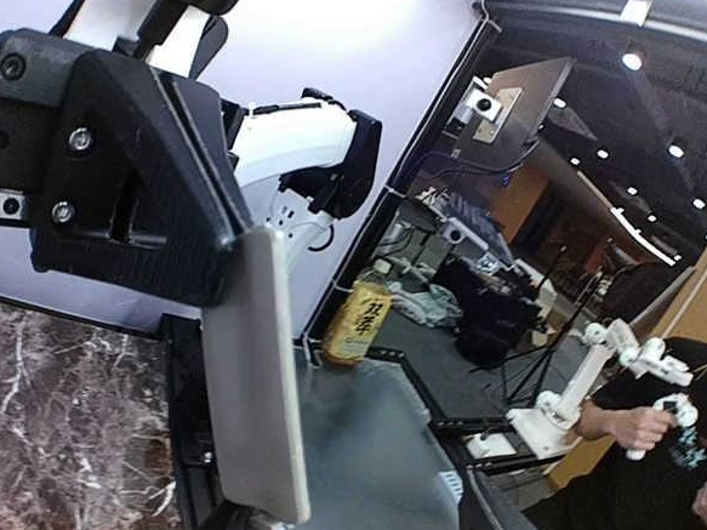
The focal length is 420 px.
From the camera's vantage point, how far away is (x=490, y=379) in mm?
2925

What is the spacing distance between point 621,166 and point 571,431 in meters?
4.20

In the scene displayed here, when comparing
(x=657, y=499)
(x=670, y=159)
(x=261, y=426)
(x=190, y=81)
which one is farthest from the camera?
(x=670, y=159)

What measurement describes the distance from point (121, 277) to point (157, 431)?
1.586 ft

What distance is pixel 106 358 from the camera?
525mm

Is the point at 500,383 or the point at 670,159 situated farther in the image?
the point at 670,159

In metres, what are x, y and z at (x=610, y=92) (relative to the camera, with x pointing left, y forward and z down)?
(-2.448, 3.225, -1.658)

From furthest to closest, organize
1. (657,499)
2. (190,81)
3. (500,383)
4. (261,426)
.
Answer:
(500,383) → (657,499) → (190,81) → (261,426)

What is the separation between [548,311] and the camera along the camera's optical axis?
3.45m

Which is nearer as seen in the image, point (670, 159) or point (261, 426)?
point (261, 426)

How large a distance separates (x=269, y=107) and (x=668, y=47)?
0.44 meters

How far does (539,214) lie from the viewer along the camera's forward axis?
411.8cm

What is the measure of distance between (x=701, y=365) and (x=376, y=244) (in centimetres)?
73.8

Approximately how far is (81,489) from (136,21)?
0.46 meters

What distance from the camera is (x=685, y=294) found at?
1674mm

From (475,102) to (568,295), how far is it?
3839 millimetres

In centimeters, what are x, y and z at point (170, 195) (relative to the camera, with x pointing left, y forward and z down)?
(3.6, 7.6, -1.4)

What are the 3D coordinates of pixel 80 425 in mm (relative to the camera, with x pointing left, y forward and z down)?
(335, 408, 194)

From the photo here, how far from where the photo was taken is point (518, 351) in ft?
10.89

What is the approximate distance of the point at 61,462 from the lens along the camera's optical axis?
0.35 m

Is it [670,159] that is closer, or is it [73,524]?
[73,524]

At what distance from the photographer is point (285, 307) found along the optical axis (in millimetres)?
69

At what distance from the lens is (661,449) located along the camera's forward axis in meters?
0.64
